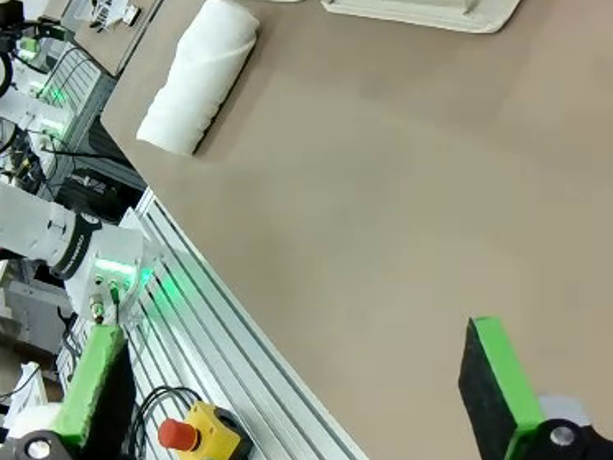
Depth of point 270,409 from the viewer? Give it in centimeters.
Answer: 72.1
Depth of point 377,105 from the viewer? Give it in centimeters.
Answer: 52.8
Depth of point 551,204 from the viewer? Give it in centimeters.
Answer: 36.6
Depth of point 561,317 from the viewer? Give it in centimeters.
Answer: 33.5
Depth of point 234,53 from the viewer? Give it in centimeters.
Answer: 72.3
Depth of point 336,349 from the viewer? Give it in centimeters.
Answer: 46.6
